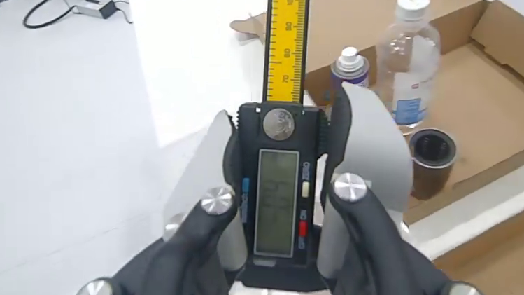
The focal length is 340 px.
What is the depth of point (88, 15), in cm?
225.8
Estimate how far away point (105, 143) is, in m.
1.504
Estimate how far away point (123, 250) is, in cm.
117.3
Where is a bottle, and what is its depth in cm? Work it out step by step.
Position in the image: (408, 53)
Opposite edges: (377, 61), (438, 62)
Apparent span = √((438 − 377)² + (62 − 61)²) = 61 px
True span ≈ 6.3 cm
Depth = focal length × true span ÷ apparent span = 340 × 6.3 ÷ 61 = 35.1 cm
